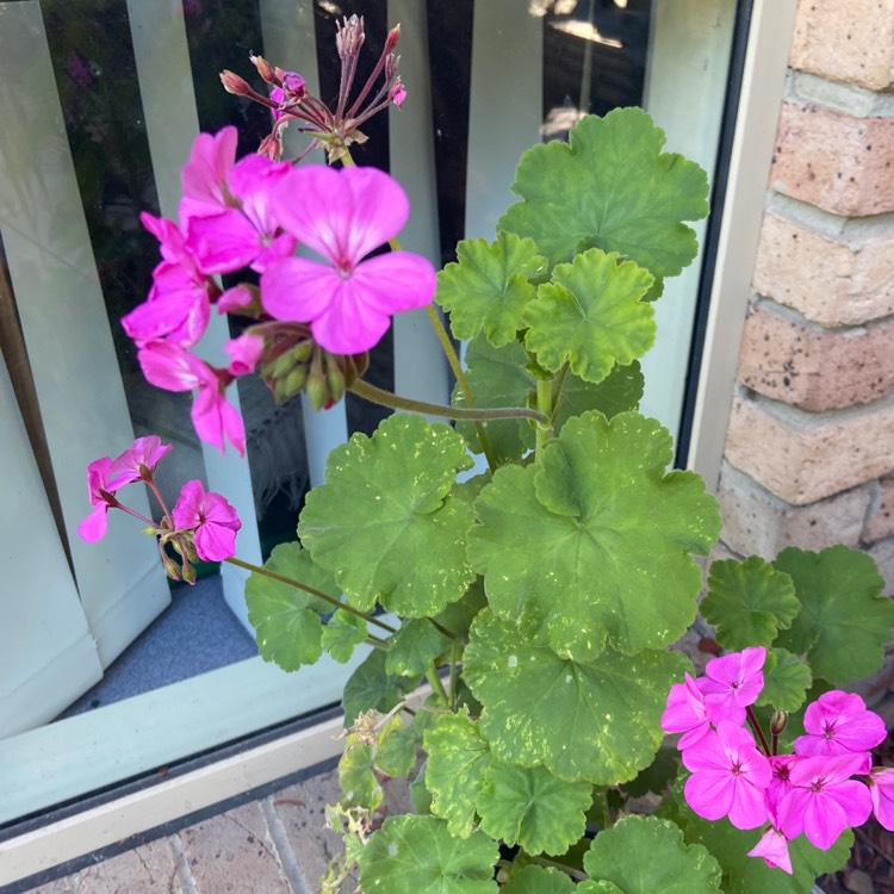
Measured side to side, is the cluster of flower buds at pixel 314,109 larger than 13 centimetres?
No.
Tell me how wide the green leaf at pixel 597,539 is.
7.9 centimetres
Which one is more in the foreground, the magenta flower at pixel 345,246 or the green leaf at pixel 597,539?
The magenta flower is nearer the lens.
